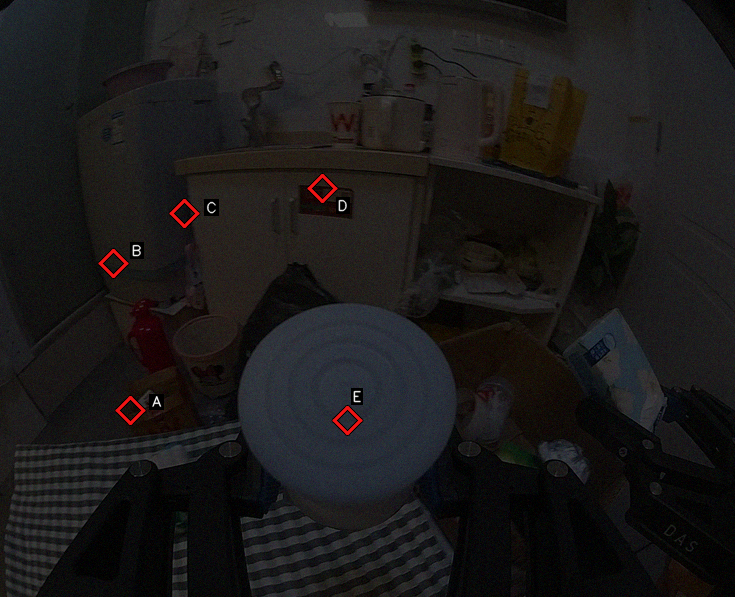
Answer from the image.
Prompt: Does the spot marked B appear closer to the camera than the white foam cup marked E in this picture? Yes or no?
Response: no

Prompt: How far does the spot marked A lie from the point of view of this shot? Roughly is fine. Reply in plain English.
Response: Somewhere near 61 centimetres.

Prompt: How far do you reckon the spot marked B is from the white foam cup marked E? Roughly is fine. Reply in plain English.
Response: I get 128 centimetres.

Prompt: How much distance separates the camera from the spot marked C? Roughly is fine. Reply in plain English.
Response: I'd estimate 91 centimetres.

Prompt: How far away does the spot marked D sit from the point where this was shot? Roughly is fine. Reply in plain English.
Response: Approximately 74 centimetres.

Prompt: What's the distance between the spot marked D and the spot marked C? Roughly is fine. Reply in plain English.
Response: About 54 centimetres, straight-line.

